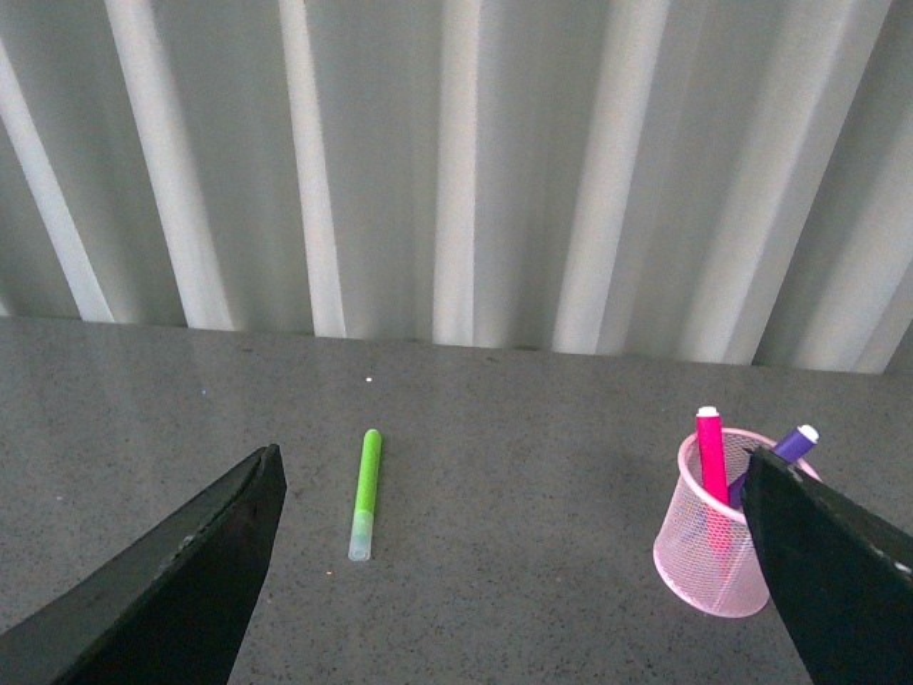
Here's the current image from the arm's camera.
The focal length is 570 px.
How far does the hand need to go straight ahead to be even with the purple pen (cm)?
20.1 cm

Does reaching the purple pen mean moving the hand left or right?
right

